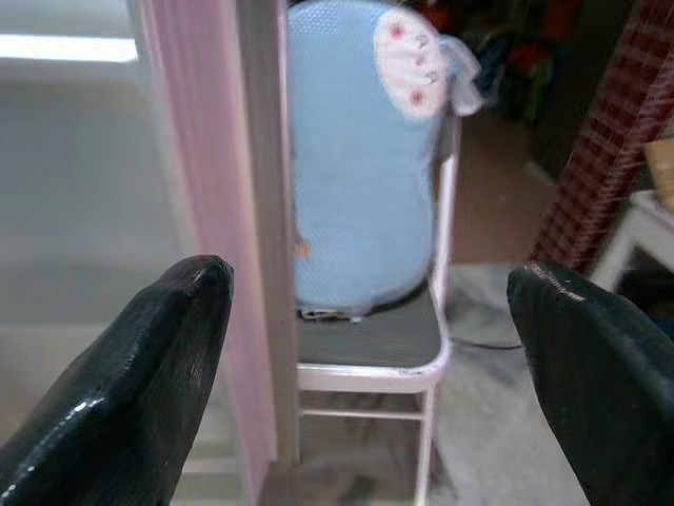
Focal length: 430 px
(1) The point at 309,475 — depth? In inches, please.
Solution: 33.4 in
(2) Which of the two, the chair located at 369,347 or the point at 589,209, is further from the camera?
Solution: the point at 589,209
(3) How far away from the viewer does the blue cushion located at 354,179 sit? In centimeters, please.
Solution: 62.9 cm
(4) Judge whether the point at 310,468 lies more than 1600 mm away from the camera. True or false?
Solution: false
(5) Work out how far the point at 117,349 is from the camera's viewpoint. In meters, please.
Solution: 0.062 m
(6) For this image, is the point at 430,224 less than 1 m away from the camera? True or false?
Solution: true
